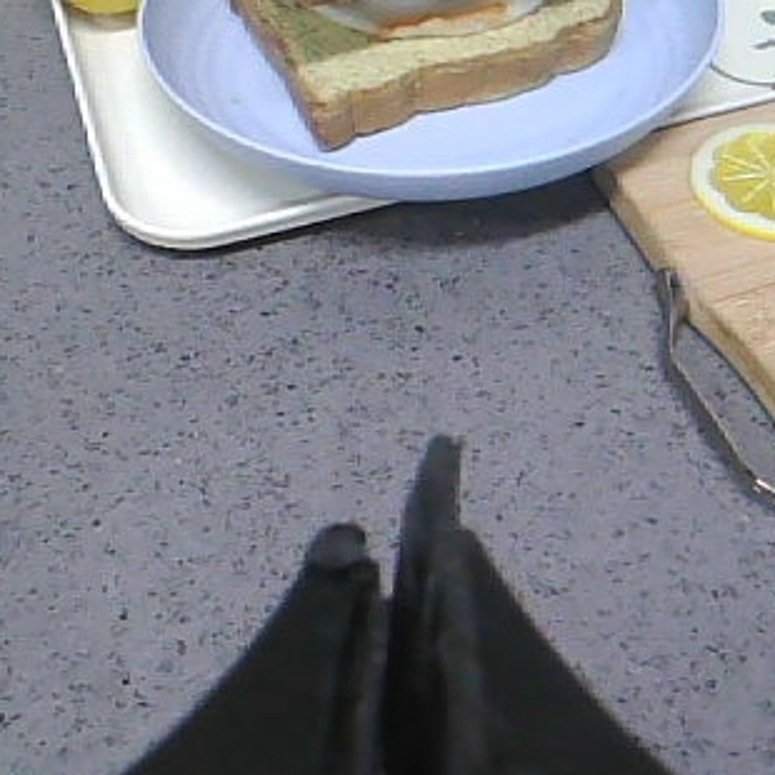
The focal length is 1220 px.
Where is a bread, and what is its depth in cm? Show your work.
Position in the image: (353, 81)
Endpoints: (265, 54), (597, 59)
Apparent size = sqrt((597 - 265)^2 + (59 - 54)^2) = 332 px
Real size: about 12.9 cm
Distance = focal length * real size / apparent size = 1220 * 12.9 / 332 = 47.4 cm
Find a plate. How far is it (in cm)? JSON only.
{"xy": [198, 53], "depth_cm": 49.1}
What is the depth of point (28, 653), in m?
0.339
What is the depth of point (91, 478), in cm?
37.8
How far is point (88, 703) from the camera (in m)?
0.330
